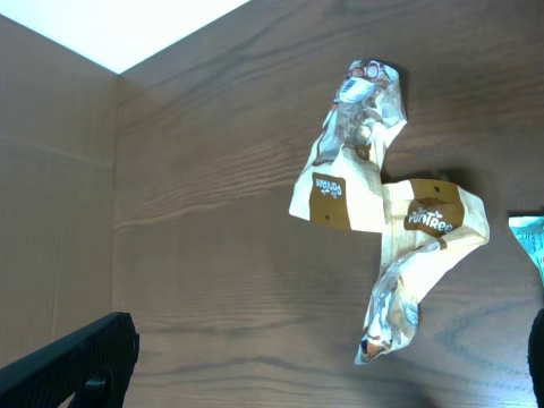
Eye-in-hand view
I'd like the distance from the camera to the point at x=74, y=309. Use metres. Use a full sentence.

Seen from the camera, the point at x=74, y=309 lies at a depth of 0.665 meters.

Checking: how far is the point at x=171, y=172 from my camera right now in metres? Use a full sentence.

Relative to the camera, the point at x=171, y=172 sits at a depth of 0.683 meters.

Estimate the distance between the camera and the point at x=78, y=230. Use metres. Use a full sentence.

The camera sees the point at x=78, y=230 at a depth of 0.702 meters.

